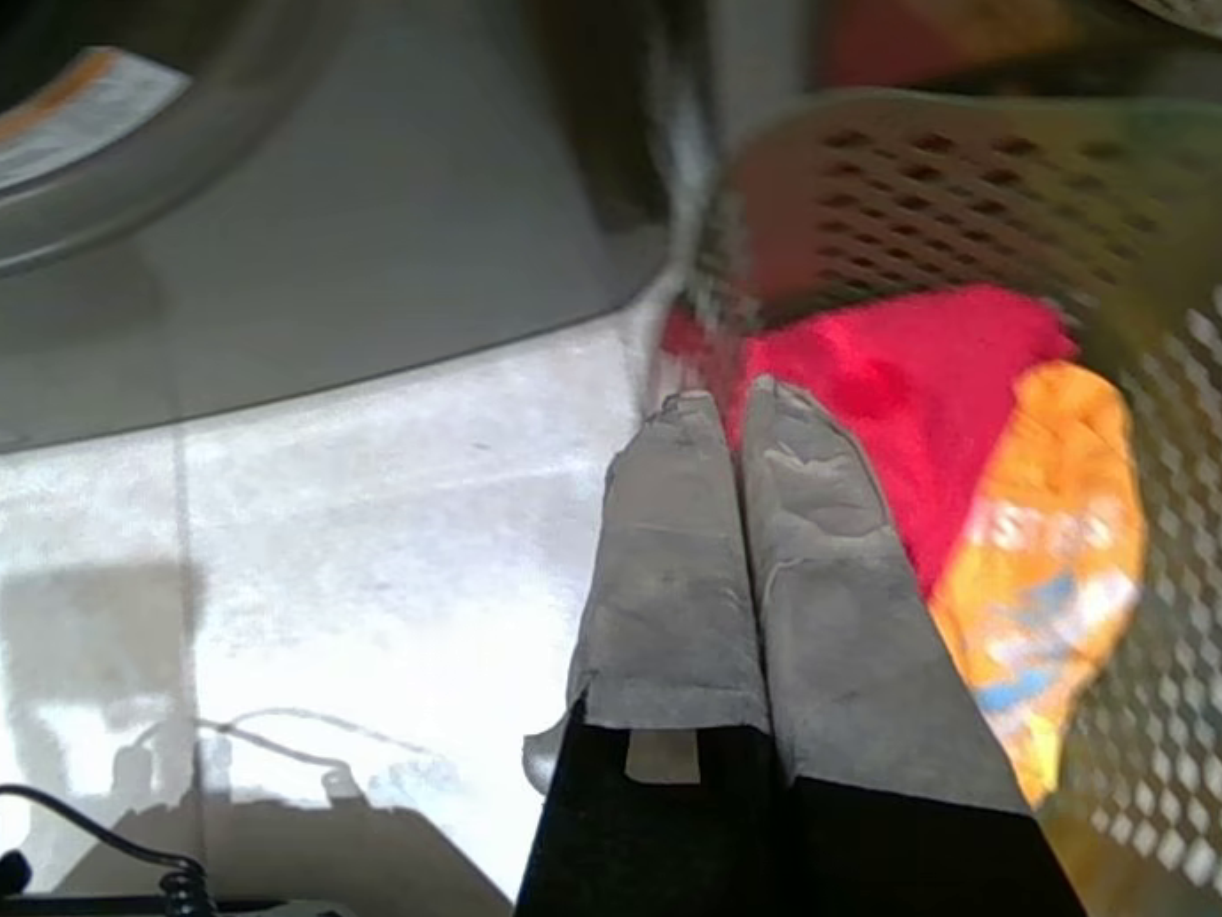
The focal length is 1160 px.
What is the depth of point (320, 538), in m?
0.812
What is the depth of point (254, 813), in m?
0.776
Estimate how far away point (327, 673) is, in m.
0.791
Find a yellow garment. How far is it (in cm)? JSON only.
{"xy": [1038, 582], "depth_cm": 66.3}
